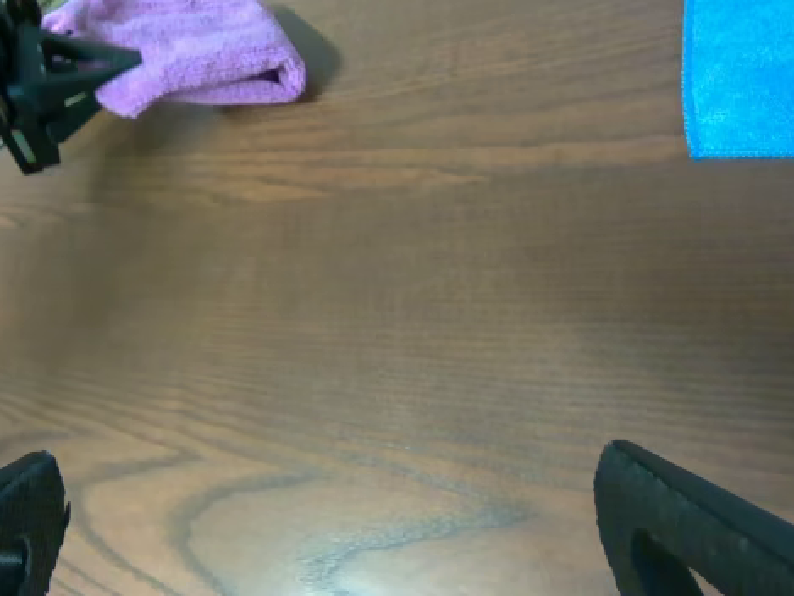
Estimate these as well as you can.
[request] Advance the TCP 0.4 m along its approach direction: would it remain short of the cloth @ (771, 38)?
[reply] no
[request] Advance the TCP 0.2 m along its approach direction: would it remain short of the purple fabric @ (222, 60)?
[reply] yes
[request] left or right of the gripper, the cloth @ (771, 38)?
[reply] Right, no doubt.
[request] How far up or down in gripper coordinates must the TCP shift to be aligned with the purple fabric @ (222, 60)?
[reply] The gripper should go 0.059 m up.
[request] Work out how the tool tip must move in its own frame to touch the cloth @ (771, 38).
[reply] You'd move 0.226 m right, 0.073 m up and 0.230 m forward.
